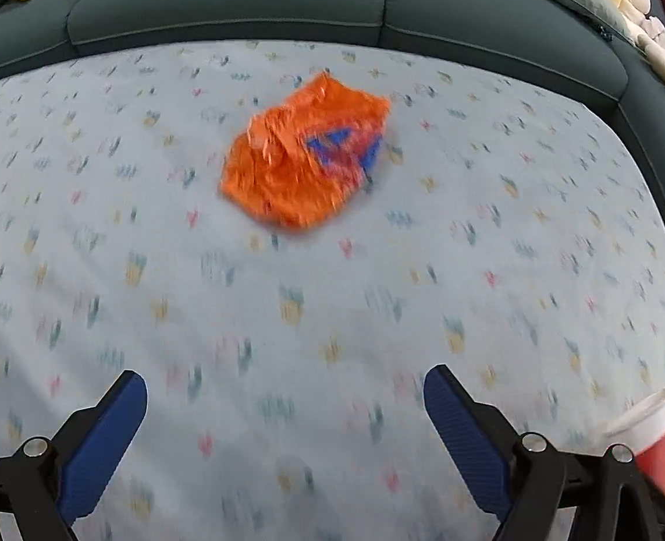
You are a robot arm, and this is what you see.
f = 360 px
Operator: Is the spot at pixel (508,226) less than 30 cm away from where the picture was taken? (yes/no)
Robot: Yes
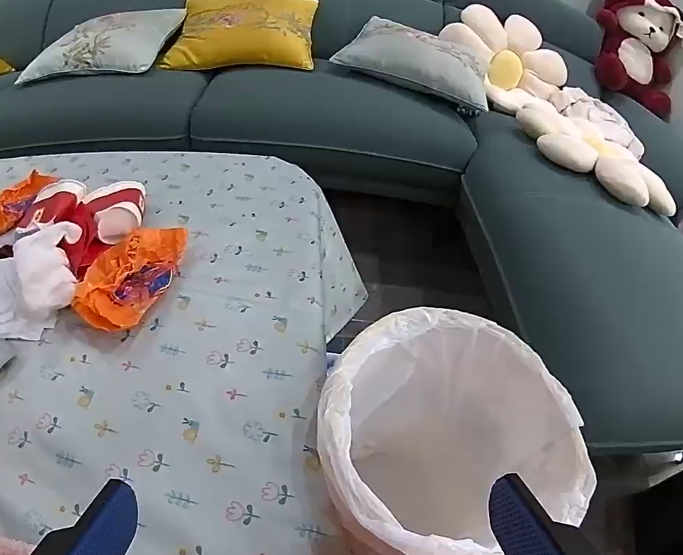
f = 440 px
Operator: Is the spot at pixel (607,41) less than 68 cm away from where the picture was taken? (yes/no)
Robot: No
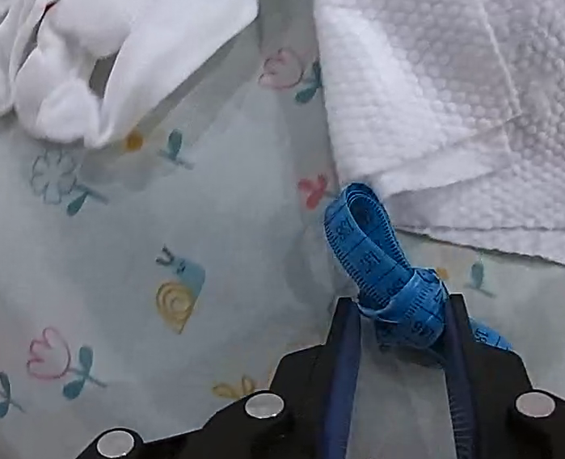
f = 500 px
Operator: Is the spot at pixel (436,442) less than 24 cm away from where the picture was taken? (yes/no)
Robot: Yes
